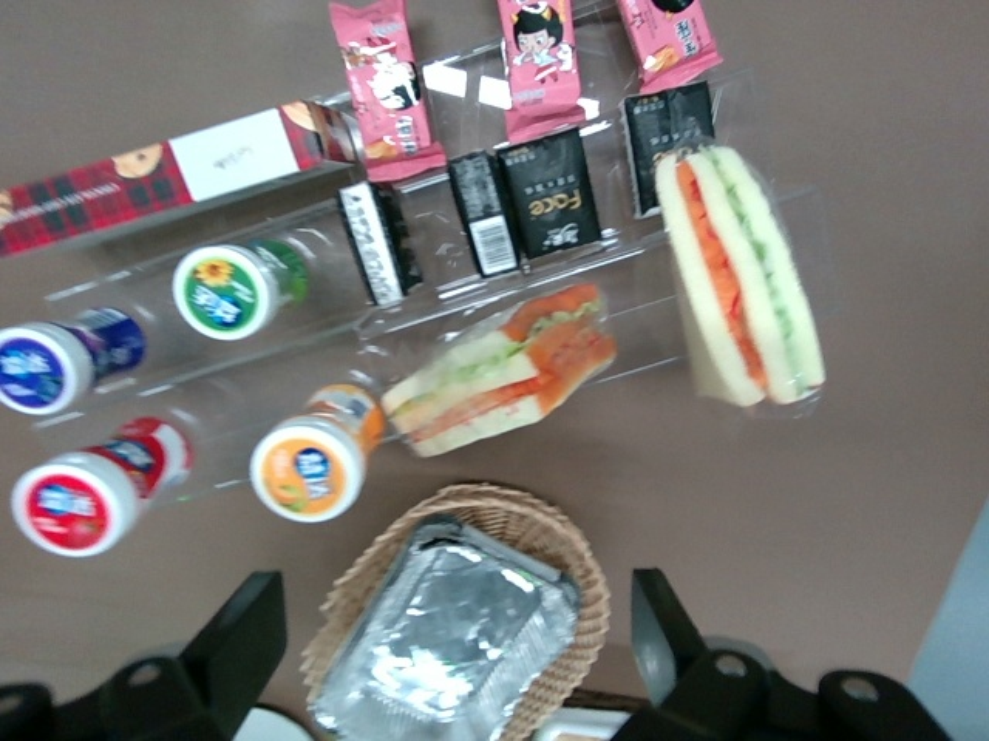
Q1. Which of the gripper's sides, right or left, faces the paler wedge from the wrist camera's view?
(a) right
(b) left
A1. (a) right

Q2. Approaching the orange-capped cup to sweep it apart from the paler wedge: come at it from the right or left, in camera terms?
(a) right
(b) left
A2. (a) right

Q3. If the orange-capped cup gets towed away from the middle of the image, which side goes last, left or right?
(a) right
(b) left
A3. (a) right

